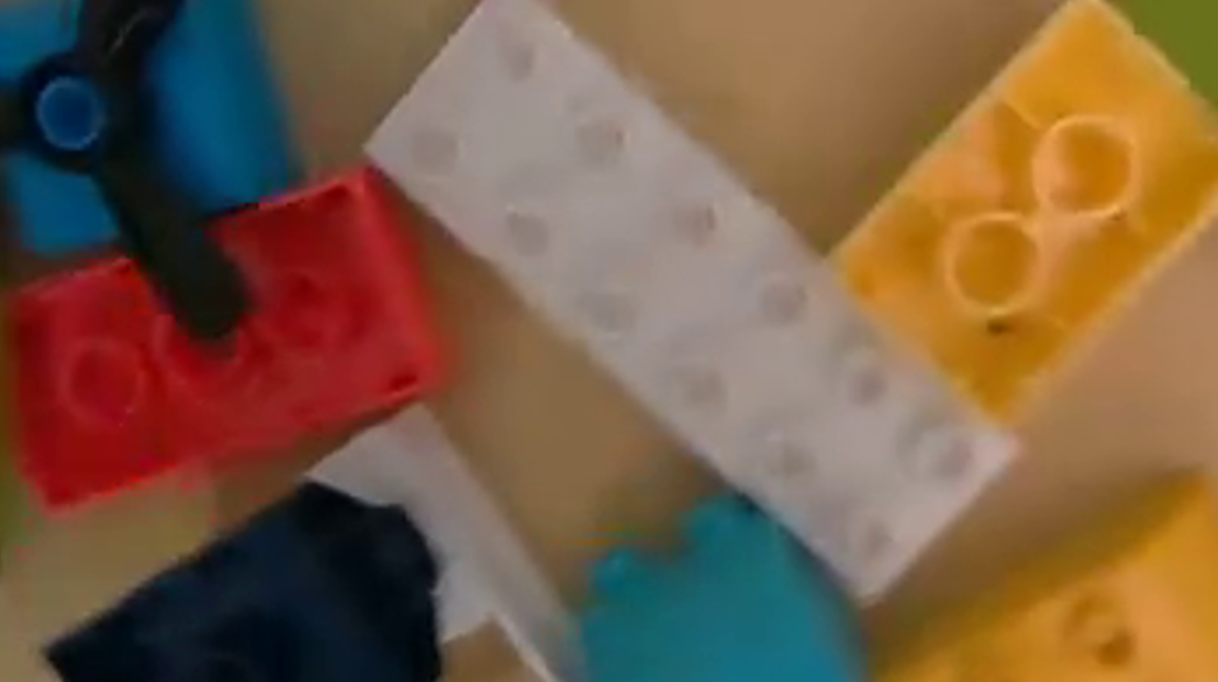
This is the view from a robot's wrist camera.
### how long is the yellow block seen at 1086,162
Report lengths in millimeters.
49 millimetres

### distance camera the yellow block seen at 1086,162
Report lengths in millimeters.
178 millimetres

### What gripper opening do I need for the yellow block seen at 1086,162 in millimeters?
32 millimetres

